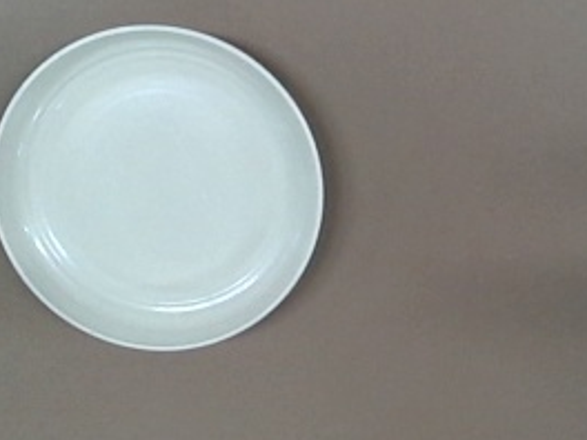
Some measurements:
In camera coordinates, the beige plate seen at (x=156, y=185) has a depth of 533 mm.
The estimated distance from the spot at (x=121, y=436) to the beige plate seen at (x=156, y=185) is 177 mm.
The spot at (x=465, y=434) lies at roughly 570 mm from the camera.
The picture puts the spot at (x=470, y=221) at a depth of 530 mm.
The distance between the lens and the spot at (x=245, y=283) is 544 mm.
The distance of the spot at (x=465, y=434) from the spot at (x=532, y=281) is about 113 mm.
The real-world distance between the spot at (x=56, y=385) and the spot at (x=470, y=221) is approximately 291 mm.
